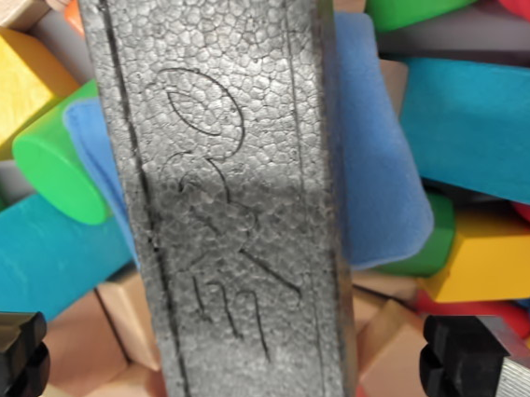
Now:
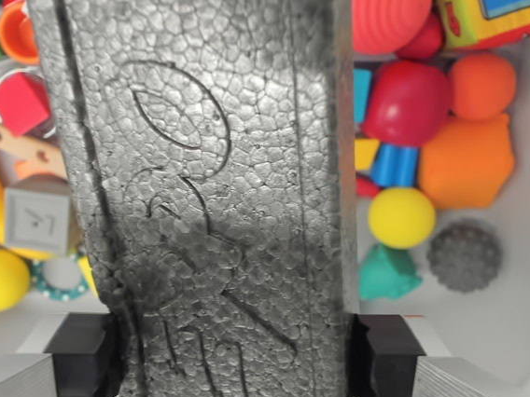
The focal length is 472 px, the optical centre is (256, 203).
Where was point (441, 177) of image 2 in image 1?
out of view
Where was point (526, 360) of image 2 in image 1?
out of view
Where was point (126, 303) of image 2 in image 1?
moved
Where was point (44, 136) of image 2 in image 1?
out of view
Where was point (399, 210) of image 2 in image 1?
out of view
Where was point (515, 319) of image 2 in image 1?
out of view
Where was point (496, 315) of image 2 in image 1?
out of view
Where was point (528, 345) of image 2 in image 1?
out of view
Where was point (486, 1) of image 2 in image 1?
out of view
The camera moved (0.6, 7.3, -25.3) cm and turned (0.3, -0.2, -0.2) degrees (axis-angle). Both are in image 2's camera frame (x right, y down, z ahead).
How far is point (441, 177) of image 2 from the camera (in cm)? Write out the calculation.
In image 1: out of view, so can't triangulate
Depth by eye ~ 44.2 cm
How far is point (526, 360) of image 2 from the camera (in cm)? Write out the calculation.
In image 1: out of view, so can't triangulate
Depth by eye ~ 47.0 cm
